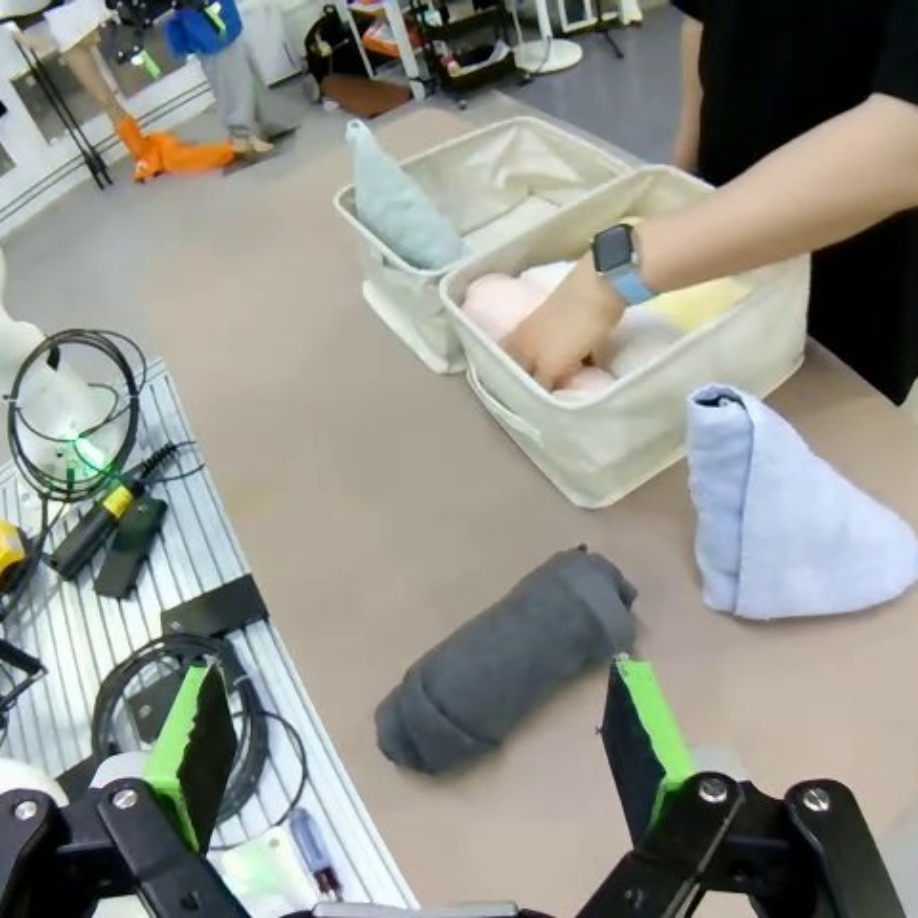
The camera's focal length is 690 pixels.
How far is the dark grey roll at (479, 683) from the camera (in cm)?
49.3
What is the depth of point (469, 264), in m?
0.62
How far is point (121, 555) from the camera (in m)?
0.87
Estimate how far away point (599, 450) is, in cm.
52.4
